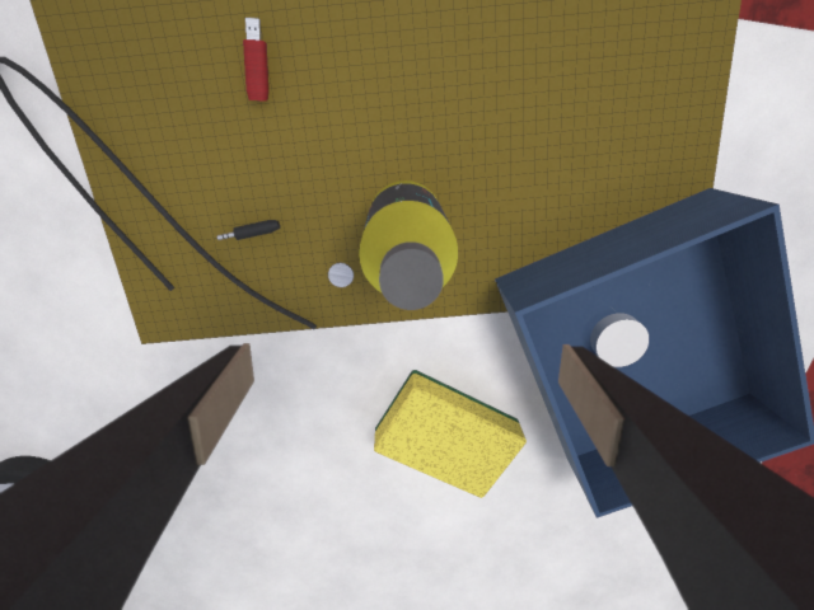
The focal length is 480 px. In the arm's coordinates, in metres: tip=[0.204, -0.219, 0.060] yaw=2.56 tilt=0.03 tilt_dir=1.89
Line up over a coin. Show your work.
Coin: pixel (341, 275)
Where the gripper would land: (402, 269)
Gap right in the image ≈ -0.045 m
Gap up in the image ≈ -0.049 m
Image right, in the arm's axes = (cos(yaw), sin(yaw)) = (cos(2.56), sin(2.56)) = (-0.836, 0.549)
Image up, in the arm's axes = (-sin(yaw), cos(yaw)) = (-0.549, -0.836)
Move = gap right * image right + gap up * image up = -0.045 * (-0.836, 0.549) + (-0.049) * (-0.549, -0.836) = (0.065, 0.016) m
Goal = tip + move = (0.204, -0.219) + (0.065, 0.016) = (0.269, -0.203) m
Length of the move = sqrt(0.065^2 + 0.016^2) = 0.067 m
Lined up before the move (within 0.02 m)? 0.067 >= 0.02, so no
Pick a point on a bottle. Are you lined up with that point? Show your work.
Bottle: pixel (408, 242)
Where the gripper would land: (402, 269)
Gap right in the image ≈ 0.003 m
Gap up in the image ≈ 0.009 m
Image right, in the arm's axes = (cos(yaw), sin(yaw)) = (cos(2.56), sin(2.56)) = (-0.836, 0.549)
Image up, in the arm's axes = (-sin(yaw), cos(yaw)) = (-0.549, -0.836)
Move = gap right * image right + gap up * image up = 0.003 * (-0.836, 0.549) + 0.009 * (-0.549, -0.836) = (-0.007, -0.006) m
Goal = tip + move = (0.204, -0.219) + (-0.007, -0.006) = (0.197, -0.225) m
Length of the move = sqrt((-0.007)^2 + (-0.006)^2) = 0.009 m
Lined up (within 0.02 m)? 0.009 < 0.02, so yes
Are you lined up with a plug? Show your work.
Plug: pixel (252, 230)
Where the gripper would land: (402, 269)
Gap right in the image ≈ -0.106 m
Gap up in the image ≈ -0.011 m (as if seen from straight overhead; perspective puts the point's pixel above the landing spot)
Image right, in the arm's axes = (cos(yaw), sin(yaw)) = (cos(2.56), sin(2.56)) = (-0.836, 0.549)
Image up, in the arm's axes = (-sin(yaw), cos(yaw)) = (-0.549, -0.836)
Move = gap right * image right + gap up * image up = -0.106 * (-0.836, 0.549) + (-0.011) * (-0.549, -0.836) = (0.095, -0.049) m
Goal = tip + move = (0.204, -0.219) + (0.095, -0.049) = (0.299, -0.268) m
Length of the move = sqrt(0.095^2 + (-0.049)^2) = 0.107 m
Lined up (within 0.02 m)? 0.107 >= 0.02, so no
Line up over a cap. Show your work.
Cap: pixel (620, 339)
Where the gripper would land: (402, 269)
Gap right in the image ≈ 0.172 m
Gap up in the image ≈ -0.098 m
Image right, in the arm's axes = (cos(yaw), sin(yaw)) = (cos(2.56), sin(2.56)) = (-0.836, 0.549)
Image up, in the arm's axes = (-sin(yaw), cos(yaw)) = (-0.549, -0.836)
Move = gap right * image right + gap up * image up = 0.172 * (-0.836, 0.549) + (-0.098) * (-0.549, -0.836) = (-0.090, 0.176) m
Goal = tip + move = (0.204, -0.219) + (-0.090, 0.176) = (0.114, -0.043) m
Length of the move = sqrt((-0.090)^2 + 0.176^2) = 0.198 m
Lined up before the move (within 0.02 m)? 0.198 >= 0.02, so no
